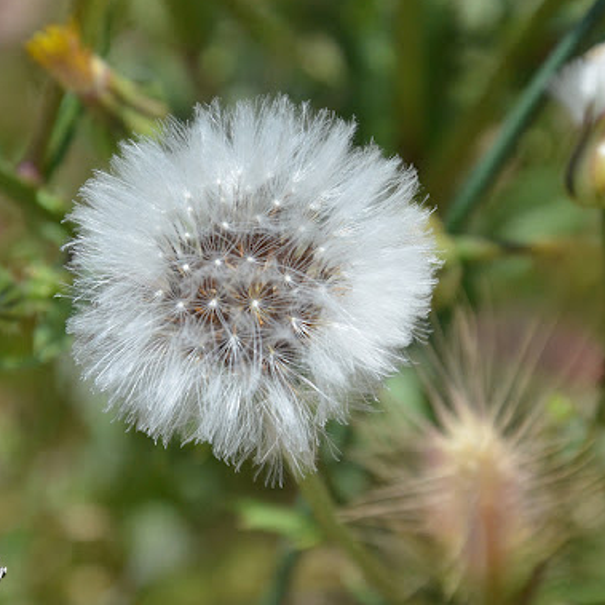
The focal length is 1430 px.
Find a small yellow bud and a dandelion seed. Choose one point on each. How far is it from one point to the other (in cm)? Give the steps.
Small yellow bud: at (93, 77), depth: about 14.4 cm
Dandelion seed: at (249, 280), depth: about 12.8 cm
Offset in the image plane: about 2.6 cm
Depth offset = 14.4 - 12.8 = 1.6 cm
Distance = sqrt(offset in the image plane^2 + depth offset^2) = sqrt(2.6^2 + 1.6^2) = 3.1 cm
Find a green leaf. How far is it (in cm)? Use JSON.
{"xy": [278, 522], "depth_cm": 15.0}
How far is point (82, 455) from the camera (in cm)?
20.8
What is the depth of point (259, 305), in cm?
12.8
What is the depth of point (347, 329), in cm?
12.4
